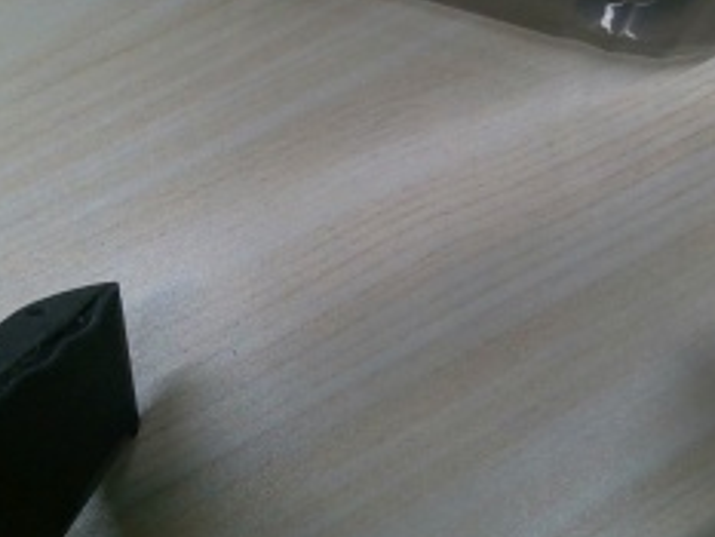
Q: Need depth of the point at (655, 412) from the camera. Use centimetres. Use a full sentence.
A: The camera depth at the point at (655, 412) is 10 centimetres.
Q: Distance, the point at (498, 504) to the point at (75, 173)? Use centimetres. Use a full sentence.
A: A string stretched from the point at (498, 504) to the point at (75, 173) would measure 9 centimetres.
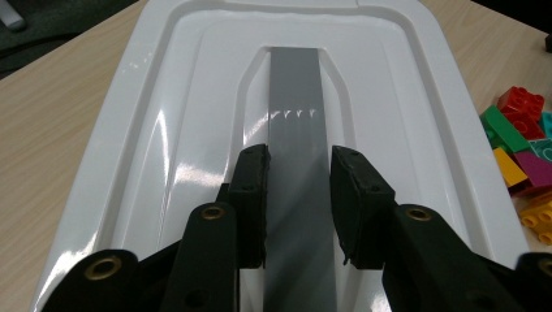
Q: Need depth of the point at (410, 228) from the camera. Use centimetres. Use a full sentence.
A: The camera depth at the point at (410, 228) is 7 centimetres.
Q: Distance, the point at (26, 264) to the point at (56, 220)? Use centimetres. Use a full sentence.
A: A string stretched from the point at (26, 264) to the point at (56, 220) would measure 4 centimetres.
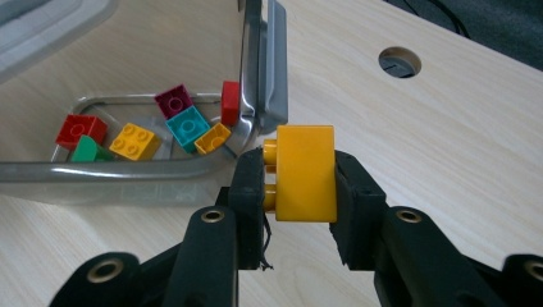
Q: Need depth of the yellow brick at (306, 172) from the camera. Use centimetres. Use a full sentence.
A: The camera depth at the yellow brick at (306, 172) is 9 centimetres.
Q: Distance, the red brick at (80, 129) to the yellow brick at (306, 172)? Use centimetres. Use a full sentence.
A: A string stretched from the red brick at (80, 129) to the yellow brick at (306, 172) would measure 27 centimetres.
